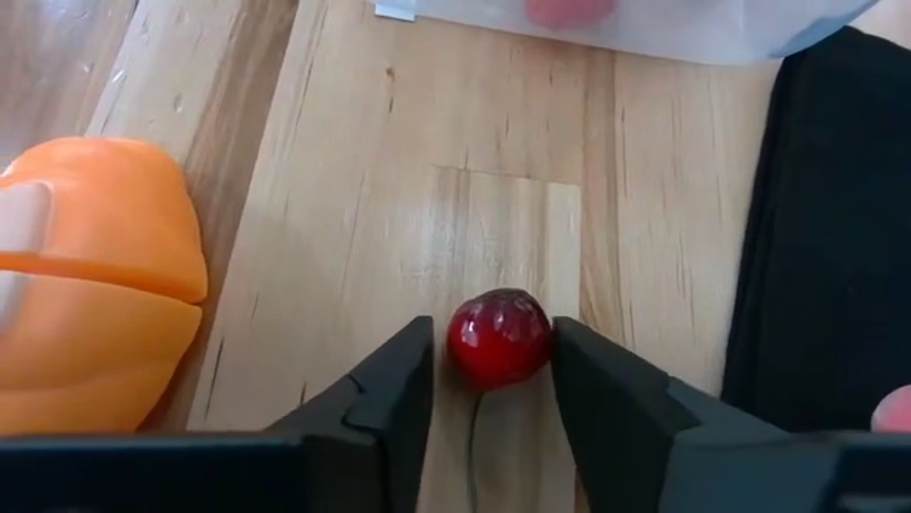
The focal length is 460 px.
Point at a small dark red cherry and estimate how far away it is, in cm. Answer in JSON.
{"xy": [497, 339], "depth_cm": 9.5}
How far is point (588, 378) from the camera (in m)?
0.083
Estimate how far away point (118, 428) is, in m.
0.087
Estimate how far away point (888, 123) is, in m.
0.133
